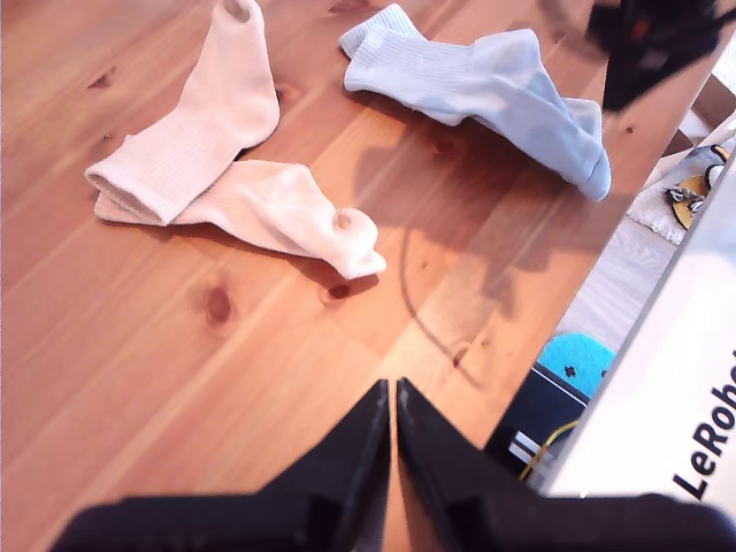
How far from the camera would you say the point at <505, 481> is? Reply in plain English. Answer: Roughly 3.2 in from the viewpoint.
From where this photo was taken, how far away is the point at <109, 240>? Reply in plain English. Answer: I'd say 14.8 in.
distance camera the point at <562, 470>
Reply in plain English. Answer: The camera is 12.9 in from the point at <562, 470>.
At what distance from the camera does the point at <307, 112> appear? Reply in plain English. Answer: About 17.1 in from the camera.
